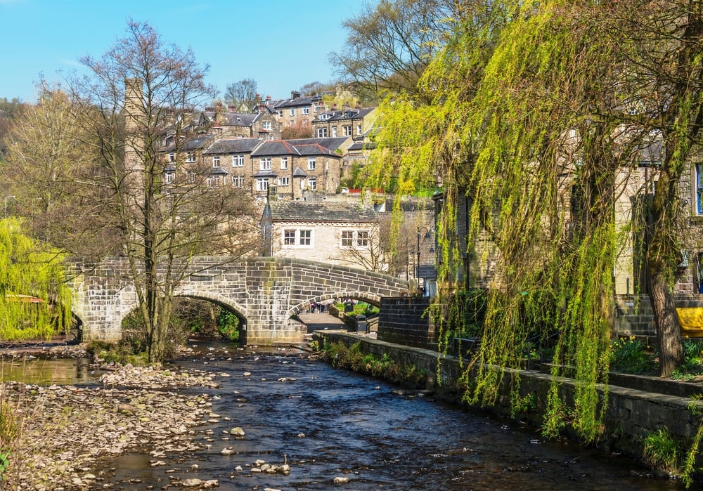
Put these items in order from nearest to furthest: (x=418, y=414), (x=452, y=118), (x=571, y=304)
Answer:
(x=571, y=304) → (x=452, y=118) → (x=418, y=414)

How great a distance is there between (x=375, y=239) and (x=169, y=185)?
22.6m

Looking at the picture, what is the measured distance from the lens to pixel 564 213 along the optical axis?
9.78m

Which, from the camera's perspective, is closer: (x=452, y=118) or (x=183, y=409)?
(x=452, y=118)

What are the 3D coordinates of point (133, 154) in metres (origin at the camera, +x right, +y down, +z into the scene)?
(-7.83, -3.28, 29.20)

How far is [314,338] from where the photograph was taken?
30250 mm

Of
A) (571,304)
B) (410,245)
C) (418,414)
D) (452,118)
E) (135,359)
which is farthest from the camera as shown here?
(410,245)

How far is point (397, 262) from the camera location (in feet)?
158

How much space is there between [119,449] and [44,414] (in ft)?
10.8

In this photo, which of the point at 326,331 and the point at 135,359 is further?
the point at 326,331

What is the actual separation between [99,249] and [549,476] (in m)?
19.8

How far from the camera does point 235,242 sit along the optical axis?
41125 mm

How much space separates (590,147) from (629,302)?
444 inches

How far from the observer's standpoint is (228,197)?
82.6 feet

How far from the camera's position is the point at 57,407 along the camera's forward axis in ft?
52.1

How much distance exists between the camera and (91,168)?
32719 millimetres

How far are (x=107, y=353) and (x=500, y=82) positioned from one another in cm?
1967

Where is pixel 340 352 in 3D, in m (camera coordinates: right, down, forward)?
(-0.34, 3.33, 25.39)

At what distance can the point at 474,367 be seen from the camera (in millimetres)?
15938

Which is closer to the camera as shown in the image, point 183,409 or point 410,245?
point 183,409

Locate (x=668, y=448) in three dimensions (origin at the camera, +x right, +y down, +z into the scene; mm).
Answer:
(3920, 2515, 10078)

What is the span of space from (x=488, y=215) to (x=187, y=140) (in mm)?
14338

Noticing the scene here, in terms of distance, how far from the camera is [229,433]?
13.9 m
